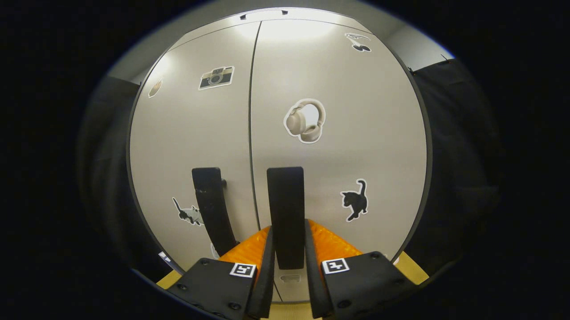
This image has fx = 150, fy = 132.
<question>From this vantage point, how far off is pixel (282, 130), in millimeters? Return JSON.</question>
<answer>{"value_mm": 152}</answer>
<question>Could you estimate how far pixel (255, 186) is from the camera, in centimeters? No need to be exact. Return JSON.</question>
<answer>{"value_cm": 16}</answer>
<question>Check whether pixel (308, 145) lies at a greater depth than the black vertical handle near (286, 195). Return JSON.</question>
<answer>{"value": true}</answer>
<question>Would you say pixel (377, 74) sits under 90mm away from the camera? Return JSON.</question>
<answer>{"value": false}</answer>
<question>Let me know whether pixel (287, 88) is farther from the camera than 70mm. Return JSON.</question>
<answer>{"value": true}</answer>
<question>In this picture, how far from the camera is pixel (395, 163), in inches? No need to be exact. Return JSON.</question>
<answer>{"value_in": 6}</answer>
